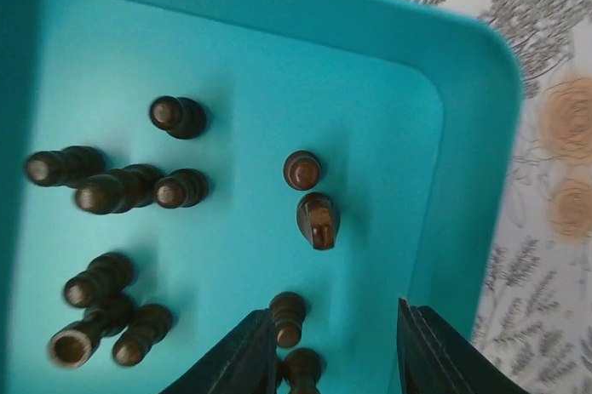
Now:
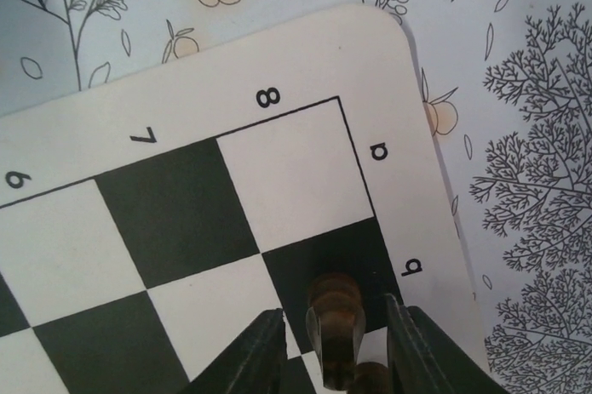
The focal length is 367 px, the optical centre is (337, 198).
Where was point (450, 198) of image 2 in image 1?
out of view
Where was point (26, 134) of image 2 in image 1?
out of view
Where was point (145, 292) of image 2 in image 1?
out of view
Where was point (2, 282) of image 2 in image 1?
out of view
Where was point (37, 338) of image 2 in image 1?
out of view
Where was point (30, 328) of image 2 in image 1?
out of view
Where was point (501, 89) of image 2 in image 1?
out of view
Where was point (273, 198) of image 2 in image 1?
out of view
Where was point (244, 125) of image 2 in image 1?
out of view
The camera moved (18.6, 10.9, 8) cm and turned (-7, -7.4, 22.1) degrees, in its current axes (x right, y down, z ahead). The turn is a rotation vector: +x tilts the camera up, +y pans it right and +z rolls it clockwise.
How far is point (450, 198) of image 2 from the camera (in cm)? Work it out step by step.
Match in image 1: out of view, so can't triangulate
Depth by eye ≈ 11.3 cm
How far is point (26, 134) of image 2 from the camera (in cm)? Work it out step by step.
Match in image 1: out of view, so can't triangulate
Depth by eye ≈ 10.0 cm
